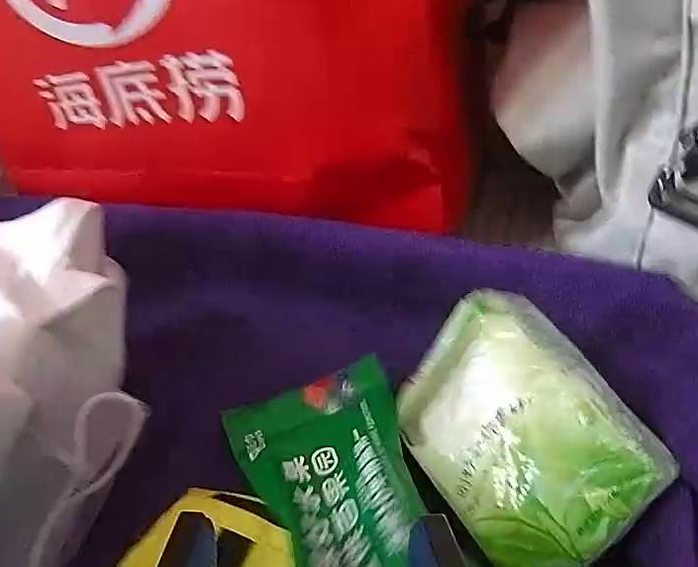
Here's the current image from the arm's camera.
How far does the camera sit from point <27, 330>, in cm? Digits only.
18.0
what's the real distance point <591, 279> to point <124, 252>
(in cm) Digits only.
18.8
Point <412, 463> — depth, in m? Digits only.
0.175
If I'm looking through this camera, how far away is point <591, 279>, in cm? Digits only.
19.2
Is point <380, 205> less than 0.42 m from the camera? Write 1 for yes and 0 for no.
1
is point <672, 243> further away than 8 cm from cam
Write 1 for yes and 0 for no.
1
